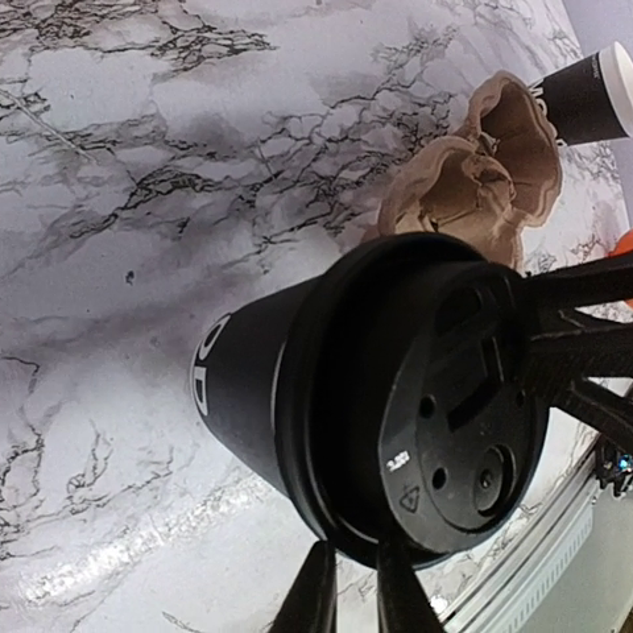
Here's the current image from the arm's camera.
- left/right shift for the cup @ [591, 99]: Right: 19.4 centimetres
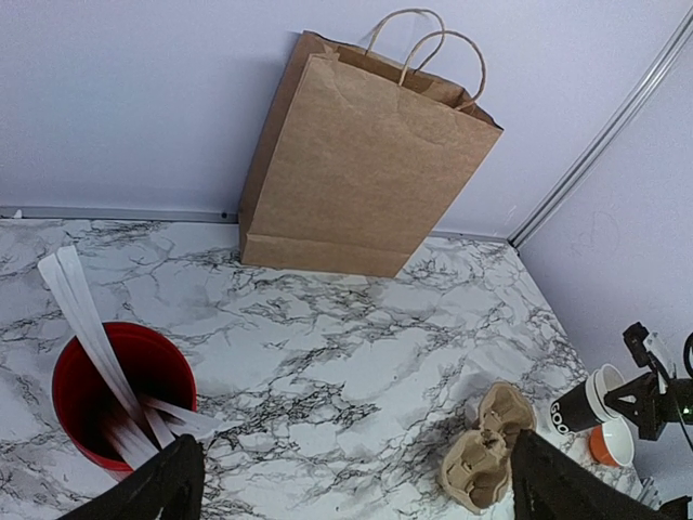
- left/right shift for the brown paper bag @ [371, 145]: Right: 1.9 centimetres
